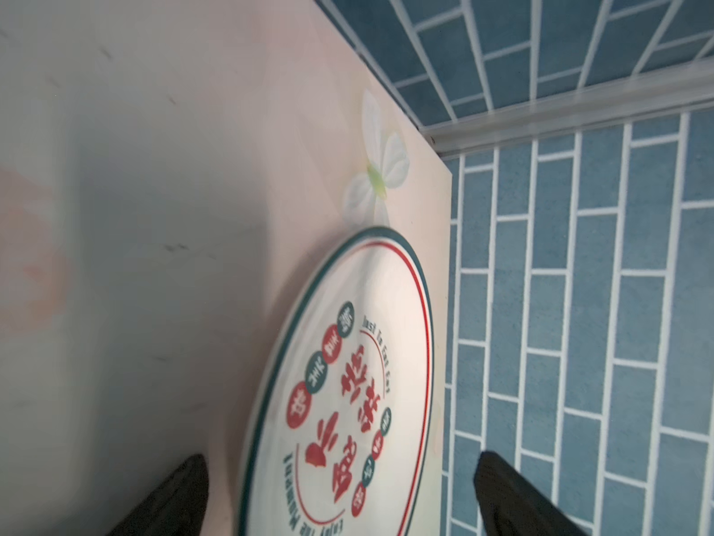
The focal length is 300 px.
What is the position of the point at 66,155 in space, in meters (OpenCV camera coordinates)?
(-0.065, -0.023, 0.066)

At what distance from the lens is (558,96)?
350 millimetres

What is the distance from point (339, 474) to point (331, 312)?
0.280 ft

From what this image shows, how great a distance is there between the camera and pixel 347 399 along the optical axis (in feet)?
0.542

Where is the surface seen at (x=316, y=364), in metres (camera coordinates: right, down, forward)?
(-0.020, 0.043, 0.138)

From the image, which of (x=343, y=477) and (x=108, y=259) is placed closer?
(x=108, y=259)

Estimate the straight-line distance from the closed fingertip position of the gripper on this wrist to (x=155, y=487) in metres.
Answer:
0.053

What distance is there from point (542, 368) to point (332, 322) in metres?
0.348

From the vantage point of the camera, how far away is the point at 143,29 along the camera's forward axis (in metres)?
0.081

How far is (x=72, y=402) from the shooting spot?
0.063 meters

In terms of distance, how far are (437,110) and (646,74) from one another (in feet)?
0.619

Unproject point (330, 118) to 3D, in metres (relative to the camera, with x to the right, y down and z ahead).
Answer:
(-0.015, -0.071, 0.159)

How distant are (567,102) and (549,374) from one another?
289 millimetres

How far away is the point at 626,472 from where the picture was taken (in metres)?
0.337

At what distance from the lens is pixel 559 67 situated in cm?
30.4

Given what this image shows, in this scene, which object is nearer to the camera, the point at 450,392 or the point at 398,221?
the point at 398,221

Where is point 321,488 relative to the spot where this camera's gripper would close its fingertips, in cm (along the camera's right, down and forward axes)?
(-1.2, 4.6, 5.3)

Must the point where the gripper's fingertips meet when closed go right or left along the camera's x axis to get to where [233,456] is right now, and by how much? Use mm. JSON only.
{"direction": "left", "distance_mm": 39}

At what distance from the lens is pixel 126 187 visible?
0.249 ft

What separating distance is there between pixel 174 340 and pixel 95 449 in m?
0.029

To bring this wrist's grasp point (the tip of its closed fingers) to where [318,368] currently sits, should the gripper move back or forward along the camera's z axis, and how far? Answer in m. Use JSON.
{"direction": "forward", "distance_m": 0.050}

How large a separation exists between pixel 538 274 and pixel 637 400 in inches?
6.30

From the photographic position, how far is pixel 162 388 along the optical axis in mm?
81

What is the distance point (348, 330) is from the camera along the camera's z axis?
0.165 m

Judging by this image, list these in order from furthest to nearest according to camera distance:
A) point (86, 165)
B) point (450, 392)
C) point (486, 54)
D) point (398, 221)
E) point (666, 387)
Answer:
point (450, 392) > point (666, 387) > point (486, 54) > point (398, 221) > point (86, 165)

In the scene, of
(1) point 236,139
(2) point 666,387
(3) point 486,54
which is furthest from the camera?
(2) point 666,387

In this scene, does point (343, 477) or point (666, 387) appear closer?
point (343, 477)
